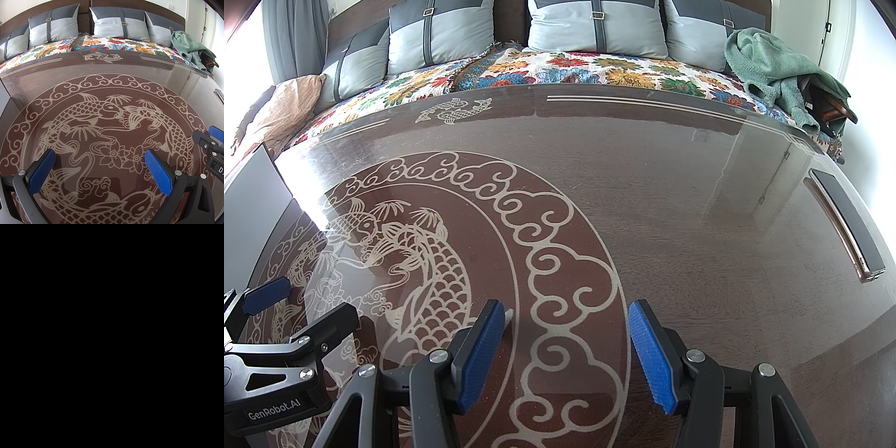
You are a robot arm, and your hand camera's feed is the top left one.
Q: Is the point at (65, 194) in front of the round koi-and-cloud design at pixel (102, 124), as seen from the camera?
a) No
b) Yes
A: b
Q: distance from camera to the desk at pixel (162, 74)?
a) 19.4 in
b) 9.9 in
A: b
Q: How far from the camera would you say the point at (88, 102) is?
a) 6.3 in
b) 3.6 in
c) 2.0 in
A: a
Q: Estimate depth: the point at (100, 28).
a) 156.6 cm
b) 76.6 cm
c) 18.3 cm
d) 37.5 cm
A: b
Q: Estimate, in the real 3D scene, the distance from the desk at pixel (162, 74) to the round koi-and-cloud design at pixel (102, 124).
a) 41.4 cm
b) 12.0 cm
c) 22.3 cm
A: c
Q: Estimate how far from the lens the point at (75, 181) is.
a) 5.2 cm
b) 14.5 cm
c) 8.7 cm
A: c
